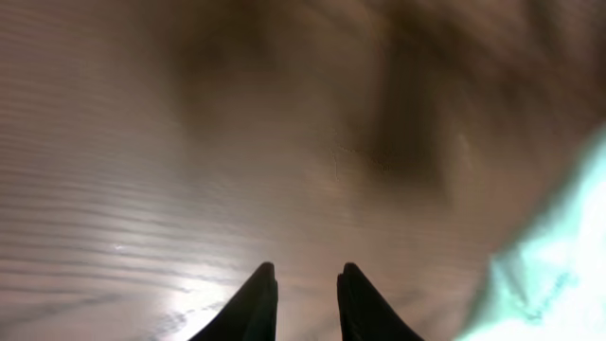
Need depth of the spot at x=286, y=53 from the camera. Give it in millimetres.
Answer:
Around 190 millimetres.
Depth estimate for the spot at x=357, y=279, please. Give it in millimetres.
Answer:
Around 80 millimetres.
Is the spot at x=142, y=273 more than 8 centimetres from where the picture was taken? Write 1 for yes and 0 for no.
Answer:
1
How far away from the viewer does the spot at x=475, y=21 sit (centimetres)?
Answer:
Around 23.2 centimetres.
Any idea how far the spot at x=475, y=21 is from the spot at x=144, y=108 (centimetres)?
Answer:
Around 24.1 centimetres.
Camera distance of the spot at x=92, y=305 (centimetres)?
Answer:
Around 17.4 centimetres.
